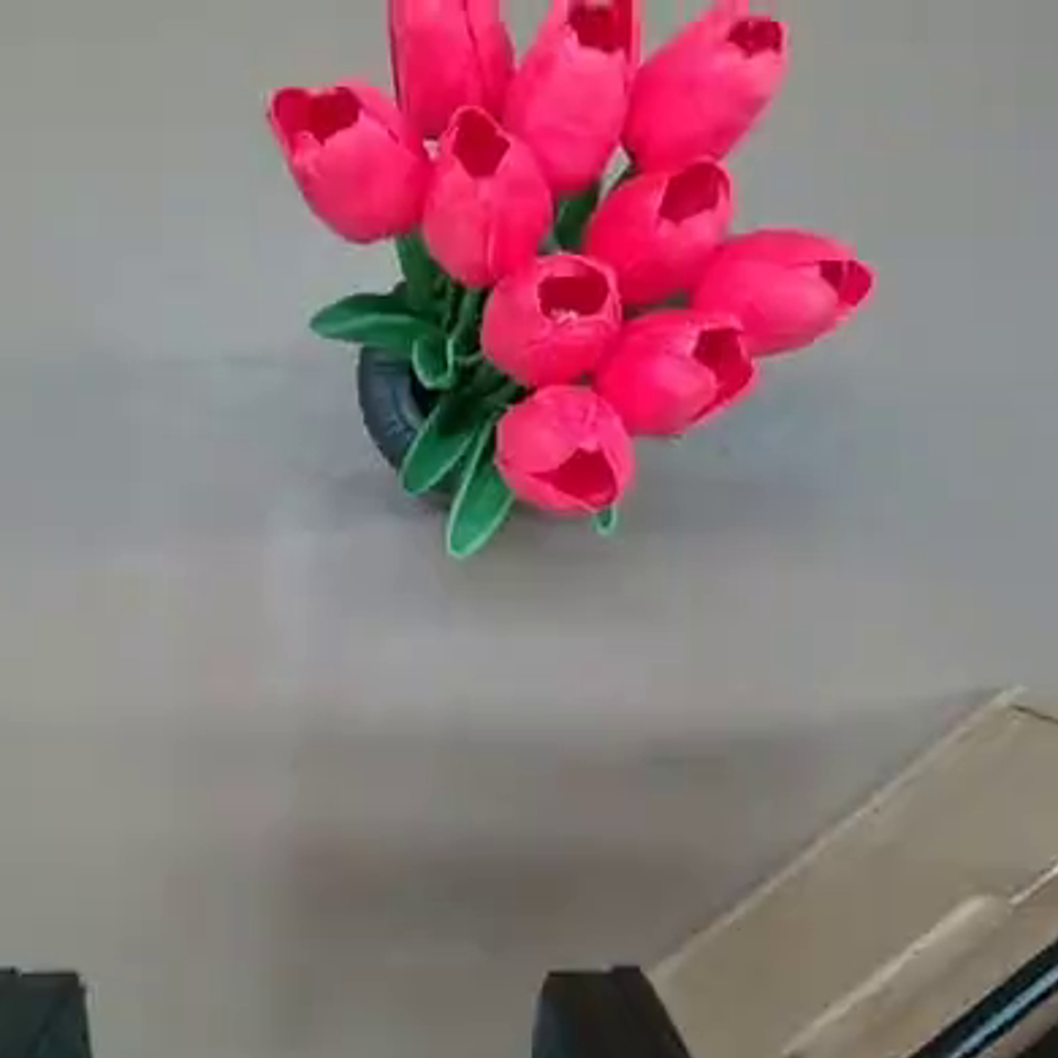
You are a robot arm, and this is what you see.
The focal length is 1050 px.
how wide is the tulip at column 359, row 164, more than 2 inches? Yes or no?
no
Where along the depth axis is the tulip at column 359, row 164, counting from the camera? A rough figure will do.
10 inches
